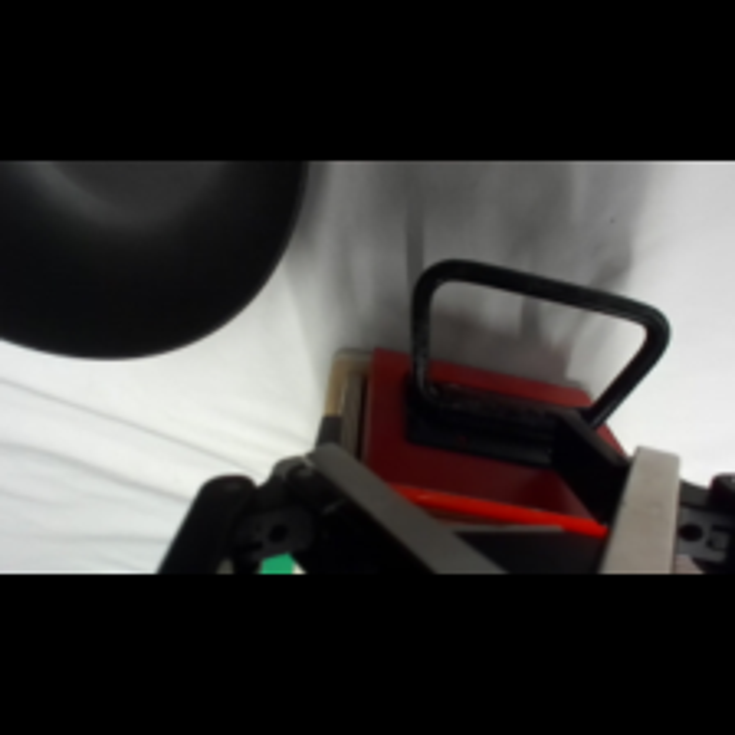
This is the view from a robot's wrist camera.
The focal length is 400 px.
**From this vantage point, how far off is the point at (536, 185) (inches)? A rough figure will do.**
7in

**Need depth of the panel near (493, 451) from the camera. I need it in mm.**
160mm

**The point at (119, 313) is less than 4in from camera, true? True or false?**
false

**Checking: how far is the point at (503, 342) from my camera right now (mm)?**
213mm

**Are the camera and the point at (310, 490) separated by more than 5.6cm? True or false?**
true

